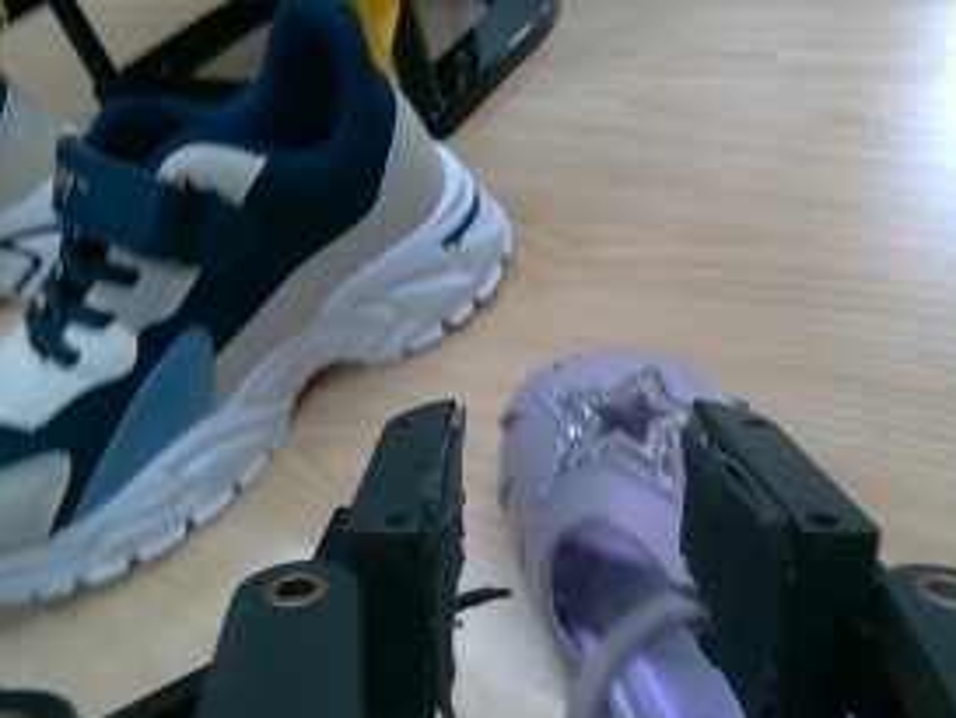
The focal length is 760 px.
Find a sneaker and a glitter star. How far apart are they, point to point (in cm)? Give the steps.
Sneaker: at (285, 236), depth ≈ 22.0 cm
Glitter star: at (621, 415), depth ≈ 18.0 cm
Difference across the image ≈ 10.5 cm
Depth difference = 22.0 - 18.0 = 4.0 cm
Straight-line distance = sqrt(difference across the image^2 + depth difference^2) = sqrt(10.5^2 + 4.0^2) = 11.2 cm
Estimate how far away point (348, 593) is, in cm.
6.9
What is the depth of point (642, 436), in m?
0.173
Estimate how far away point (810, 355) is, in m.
0.238
